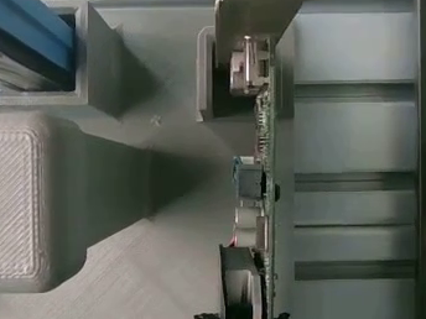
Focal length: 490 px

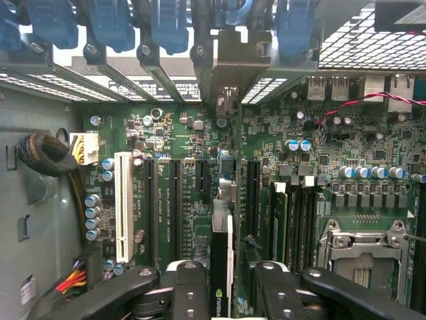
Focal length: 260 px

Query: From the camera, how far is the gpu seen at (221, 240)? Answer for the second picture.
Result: 138 mm
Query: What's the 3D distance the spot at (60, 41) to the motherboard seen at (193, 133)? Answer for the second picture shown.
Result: 126 mm
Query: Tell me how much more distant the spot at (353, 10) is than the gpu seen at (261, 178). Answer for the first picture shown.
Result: 76 mm
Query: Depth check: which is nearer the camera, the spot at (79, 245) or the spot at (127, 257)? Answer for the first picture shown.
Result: the spot at (79, 245)
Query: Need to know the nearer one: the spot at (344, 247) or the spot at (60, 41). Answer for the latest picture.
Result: the spot at (60, 41)
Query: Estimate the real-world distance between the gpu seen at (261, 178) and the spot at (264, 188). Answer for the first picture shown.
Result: 3 mm
